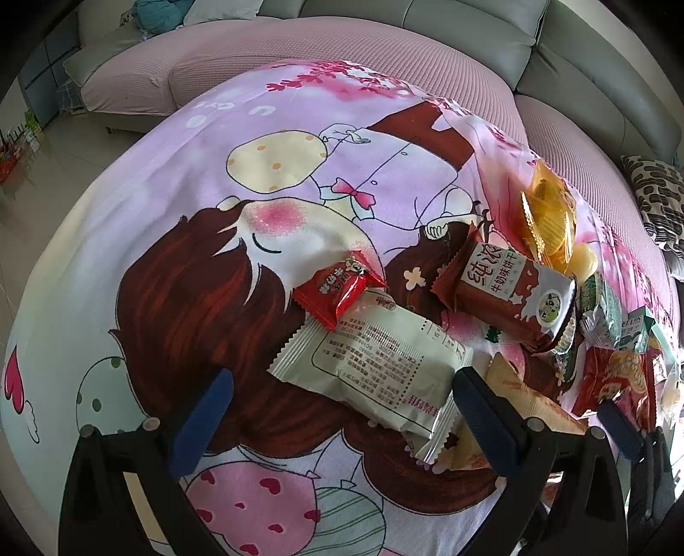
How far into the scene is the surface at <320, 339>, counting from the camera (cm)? Around 11.7 centimetres.
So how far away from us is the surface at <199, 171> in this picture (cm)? 14.2 centimetres, roughly.
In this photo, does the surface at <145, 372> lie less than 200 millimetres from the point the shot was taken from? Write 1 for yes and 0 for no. 1
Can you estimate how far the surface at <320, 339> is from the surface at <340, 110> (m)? I'd say 0.192 metres.
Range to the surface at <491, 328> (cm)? The camera is 14.0 centimetres from the surface at <491, 328>.
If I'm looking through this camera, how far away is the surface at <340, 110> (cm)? 18.6 centimetres, roughly.
